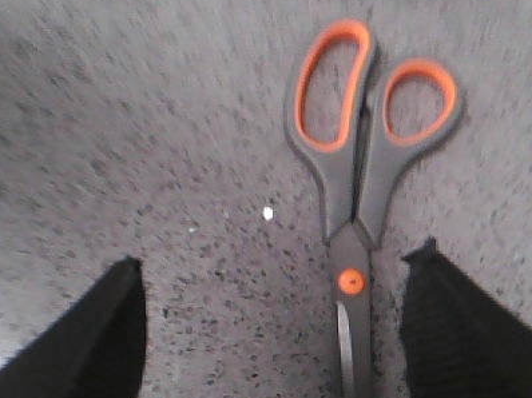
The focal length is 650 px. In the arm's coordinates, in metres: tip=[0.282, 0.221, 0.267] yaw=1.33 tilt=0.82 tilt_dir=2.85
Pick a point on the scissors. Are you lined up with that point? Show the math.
Scissors: at (358, 167)
Where the gripper would land if lowered straight down: (263, 384)
Offset right in the picture ~ 0.043 m
Offset up in the picture ~ 0.088 m
Picture right, in the arm's axes = (cos(yaw), sin(yaw)) = (cos(1.33), sin(1.33)) = (0.238, 0.971)
Picture up, in the arm's axes = (-sin(yaw), cos(yaw)) = (-0.971, 0.238)
Move = offset right * picture right + offset up * picture up = 0.043 * (0.238, 0.971) + 0.088 * (-0.971, 0.238) = (-0.075, 0.063) m
New position = tip + move = (0.282, 0.221) + (-0.075, 0.063) = (0.207, 0.284) m
Distance to move = sqrt((-0.075)**2 + 0.063**2) = 0.098 m
Lined up (within 0.02 m)? 0.098 >= 0.02, so no
